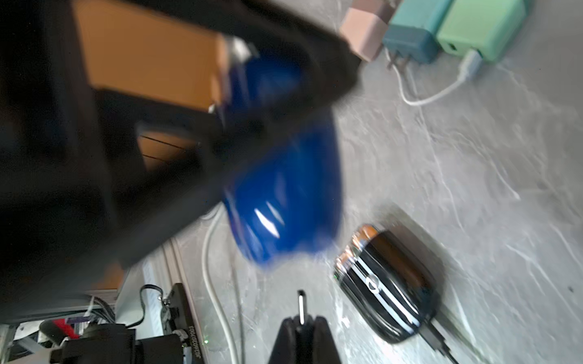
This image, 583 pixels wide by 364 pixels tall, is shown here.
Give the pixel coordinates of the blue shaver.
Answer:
(290, 199)

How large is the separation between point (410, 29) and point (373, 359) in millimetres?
240

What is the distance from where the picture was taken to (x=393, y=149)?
9.01 inches

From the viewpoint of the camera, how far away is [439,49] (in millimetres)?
216

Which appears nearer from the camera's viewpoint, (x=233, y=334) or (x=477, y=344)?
(x=477, y=344)

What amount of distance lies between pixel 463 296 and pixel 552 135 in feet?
0.349

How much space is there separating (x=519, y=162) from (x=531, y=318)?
0.085 meters

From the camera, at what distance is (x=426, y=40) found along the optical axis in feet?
0.660

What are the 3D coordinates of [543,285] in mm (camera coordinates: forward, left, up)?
(147, -141, -54)

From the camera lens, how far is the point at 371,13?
23.9 centimetres

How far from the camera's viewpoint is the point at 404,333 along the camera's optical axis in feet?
0.556

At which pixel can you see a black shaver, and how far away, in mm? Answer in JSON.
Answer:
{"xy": [387, 287], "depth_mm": 178}

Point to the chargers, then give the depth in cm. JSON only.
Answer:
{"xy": [429, 21], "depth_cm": 19.9}

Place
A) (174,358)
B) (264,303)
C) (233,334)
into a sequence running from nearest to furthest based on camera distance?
(264,303), (233,334), (174,358)

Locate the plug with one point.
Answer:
(302,303)

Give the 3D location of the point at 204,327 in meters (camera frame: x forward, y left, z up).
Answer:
(0.380, 0.117, -0.183)

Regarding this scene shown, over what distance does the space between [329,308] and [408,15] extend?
240 millimetres

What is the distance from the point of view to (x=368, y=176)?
0.242 meters

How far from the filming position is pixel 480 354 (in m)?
0.161

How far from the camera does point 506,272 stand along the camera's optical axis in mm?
160
